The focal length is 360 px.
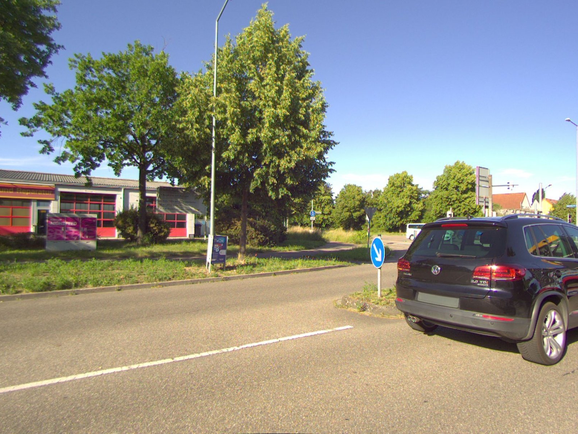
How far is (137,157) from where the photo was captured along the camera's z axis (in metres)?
18.4

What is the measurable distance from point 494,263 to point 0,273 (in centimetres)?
1043

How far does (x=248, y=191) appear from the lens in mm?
15490

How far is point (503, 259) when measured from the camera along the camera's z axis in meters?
3.99

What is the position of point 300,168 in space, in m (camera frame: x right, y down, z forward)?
(0.42, -1.79, 13.82)

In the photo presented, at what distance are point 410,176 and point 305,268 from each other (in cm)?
6464

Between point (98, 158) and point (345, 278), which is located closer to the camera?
point (345, 278)

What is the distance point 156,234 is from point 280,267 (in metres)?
9.83

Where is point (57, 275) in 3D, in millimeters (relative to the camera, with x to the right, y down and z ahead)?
(-5695, 1393, 8586)

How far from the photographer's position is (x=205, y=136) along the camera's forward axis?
14.1 meters

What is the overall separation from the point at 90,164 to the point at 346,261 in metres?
15.7

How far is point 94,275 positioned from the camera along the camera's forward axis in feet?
30.8

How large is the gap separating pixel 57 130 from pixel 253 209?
11.6m

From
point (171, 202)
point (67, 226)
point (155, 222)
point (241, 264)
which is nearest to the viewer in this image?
point (241, 264)

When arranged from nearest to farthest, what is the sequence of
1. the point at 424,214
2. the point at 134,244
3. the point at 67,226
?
the point at 67,226, the point at 134,244, the point at 424,214

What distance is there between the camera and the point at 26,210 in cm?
2548

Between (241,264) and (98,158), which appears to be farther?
(98,158)

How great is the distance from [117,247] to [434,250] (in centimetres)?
1598

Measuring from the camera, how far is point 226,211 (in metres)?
24.2

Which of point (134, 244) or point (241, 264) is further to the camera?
point (134, 244)

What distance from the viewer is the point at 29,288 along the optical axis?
8.09 meters

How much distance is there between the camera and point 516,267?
160 inches

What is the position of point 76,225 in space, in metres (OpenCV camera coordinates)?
(-9.82, 0.39, 16.10)
